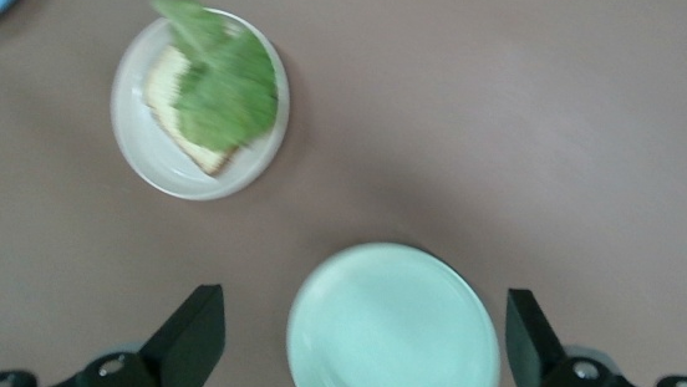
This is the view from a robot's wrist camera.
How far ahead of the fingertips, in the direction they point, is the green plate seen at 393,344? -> Something like 28.3cm.
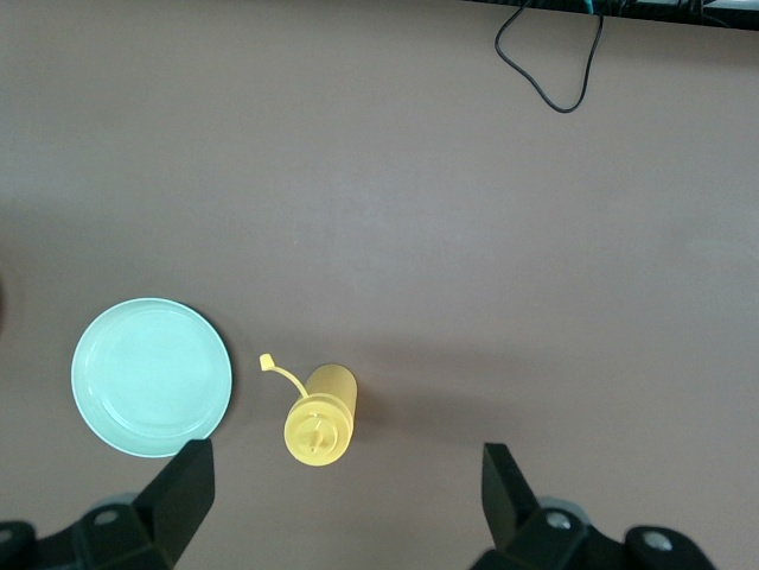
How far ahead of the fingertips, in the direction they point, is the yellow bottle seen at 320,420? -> Something like 24.1cm.
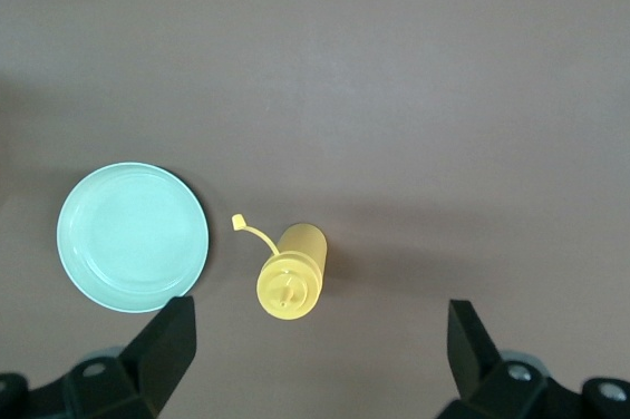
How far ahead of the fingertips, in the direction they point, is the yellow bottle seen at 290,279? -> Something like 23.9cm.
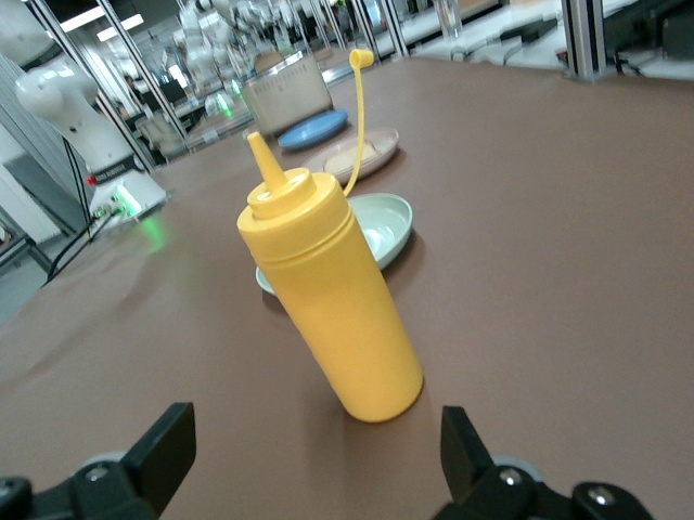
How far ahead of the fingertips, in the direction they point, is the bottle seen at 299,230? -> Something like 5.4cm.
